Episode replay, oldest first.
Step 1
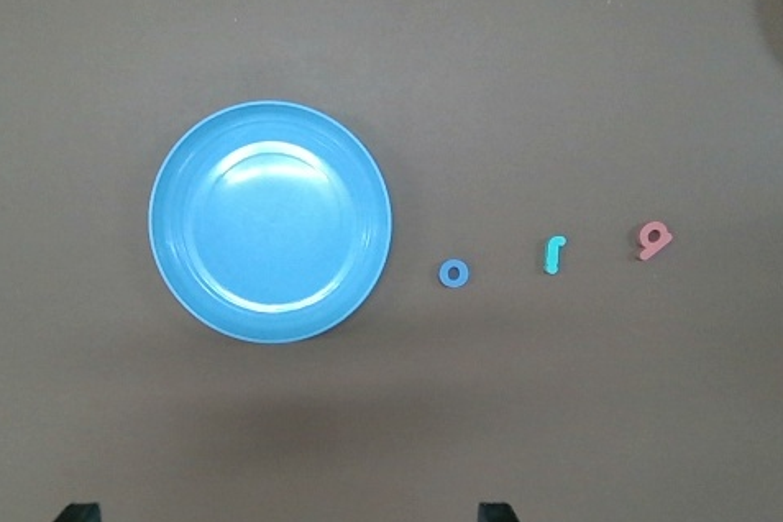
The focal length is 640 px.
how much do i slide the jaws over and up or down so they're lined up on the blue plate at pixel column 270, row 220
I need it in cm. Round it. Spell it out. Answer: Four centimetres left, eight centimetres up
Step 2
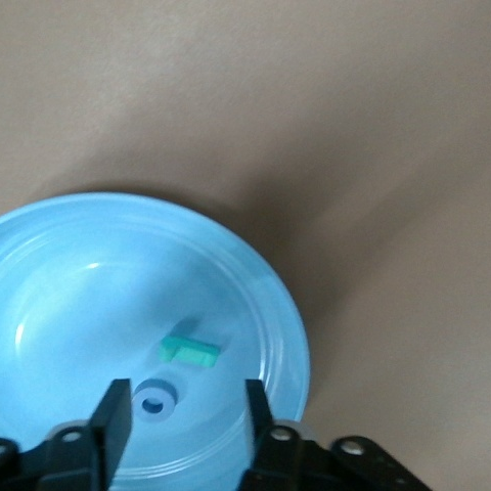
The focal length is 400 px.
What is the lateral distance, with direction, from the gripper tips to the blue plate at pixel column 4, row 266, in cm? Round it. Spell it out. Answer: Nine centimetres left
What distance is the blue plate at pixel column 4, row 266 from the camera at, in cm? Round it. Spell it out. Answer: Nineteen centimetres
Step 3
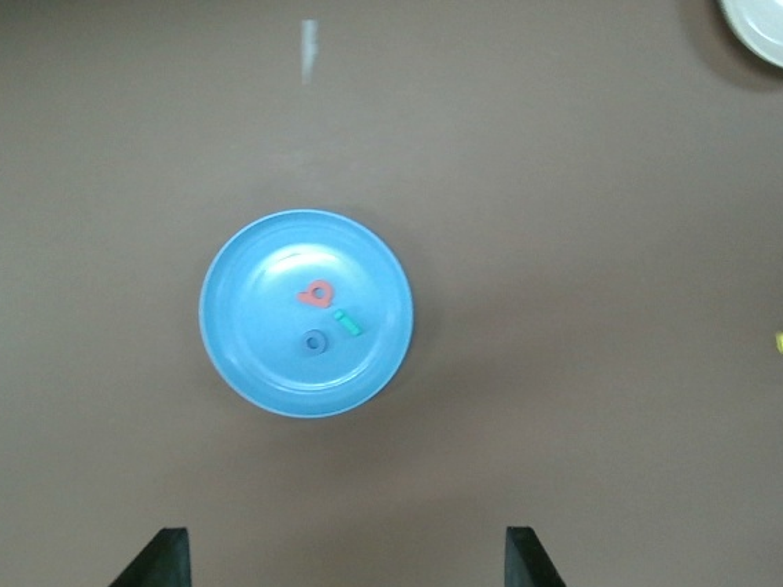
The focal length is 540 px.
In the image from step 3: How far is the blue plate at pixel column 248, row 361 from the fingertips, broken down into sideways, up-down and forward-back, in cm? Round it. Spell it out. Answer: Twelve centimetres left, one centimetre up, thirty-six centimetres forward
